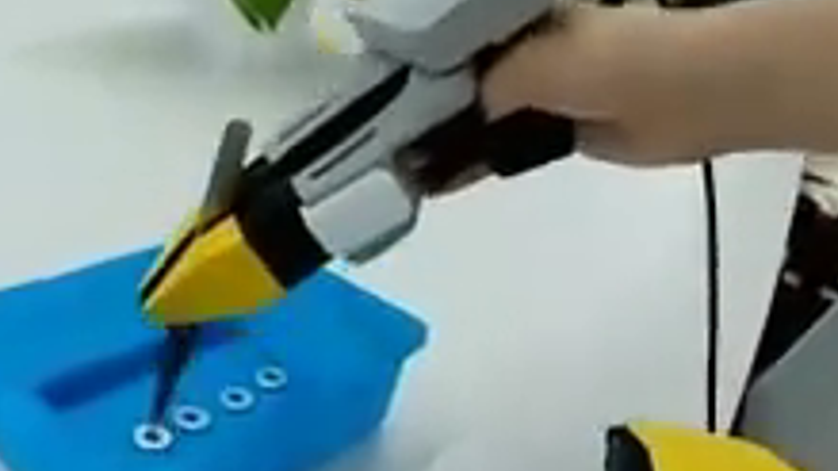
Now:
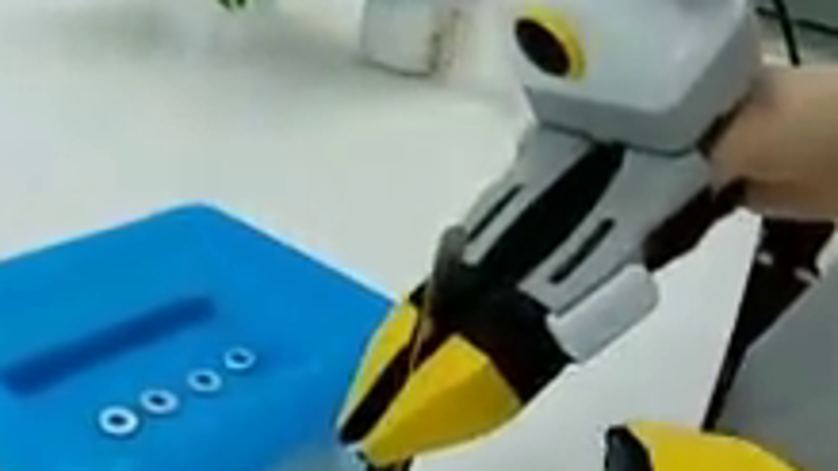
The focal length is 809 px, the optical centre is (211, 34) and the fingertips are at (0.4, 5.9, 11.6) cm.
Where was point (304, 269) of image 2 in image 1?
[335, 291]
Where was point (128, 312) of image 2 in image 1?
[161, 331]
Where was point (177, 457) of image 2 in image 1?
out of view
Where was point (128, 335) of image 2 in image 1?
[161, 353]
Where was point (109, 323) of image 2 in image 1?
[142, 341]
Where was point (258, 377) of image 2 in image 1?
[289, 395]
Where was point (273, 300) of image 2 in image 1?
[304, 321]
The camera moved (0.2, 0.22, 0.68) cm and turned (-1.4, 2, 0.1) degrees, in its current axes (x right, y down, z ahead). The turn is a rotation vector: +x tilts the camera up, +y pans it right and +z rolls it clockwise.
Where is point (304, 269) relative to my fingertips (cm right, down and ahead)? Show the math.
Match in image 1: (335, 291)
Lens distortion: small
Corrected for the turn = (335, 291) rotated by (1.4, -2, -0.1) degrees = (306, 268)
Parallax in x = 306 - 304 = 2 px, too small to triangulate
Estimated depth ≈ 35.1 cm
Right of the camera ≈ 4.2 cm
Down from the camera ≈ 10.5 cm
From the fingertips = (right, down, depth) - fingertips = (4.2, 10.5, 35.1) - (0.4, 5.9, 11.6) = (3.8, 4.6, 23.5) cm
Between the fingers? no
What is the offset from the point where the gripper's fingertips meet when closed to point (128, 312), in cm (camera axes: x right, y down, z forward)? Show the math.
Match in image 1: (161, 331)
Lens distortion: small
Corrected for the turn = (161, 331) rotated by (1.4, -2, -0.1) degrees = (134, 310)
Parallax in x = 134 - 128 = 6 px, too small to triangulate
Estimated depth ≈ 36.0 cm
Right of the camera ≈ -3.9 cm
Down from the camera ≈ 12.9 cm
From the fingertips = (right, down, depth) - fingertips = (-3.9, 12.9, 36.0) - (0.4, 5.9, 11.6) = (-4.3, 7.0, 24.4) cm
Between the fingers? no
